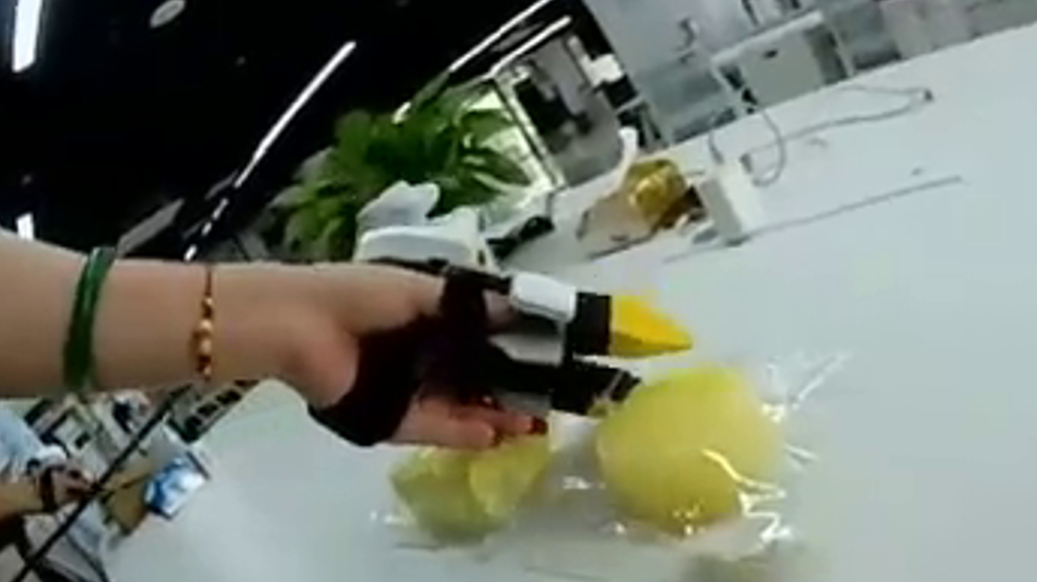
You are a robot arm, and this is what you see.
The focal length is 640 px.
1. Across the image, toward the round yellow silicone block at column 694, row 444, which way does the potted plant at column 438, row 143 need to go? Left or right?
right
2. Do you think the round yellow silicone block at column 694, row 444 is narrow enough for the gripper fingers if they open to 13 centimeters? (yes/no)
yes
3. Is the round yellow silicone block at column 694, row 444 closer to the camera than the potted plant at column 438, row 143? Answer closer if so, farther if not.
closer
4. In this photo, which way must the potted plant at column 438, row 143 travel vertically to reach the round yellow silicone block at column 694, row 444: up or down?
down
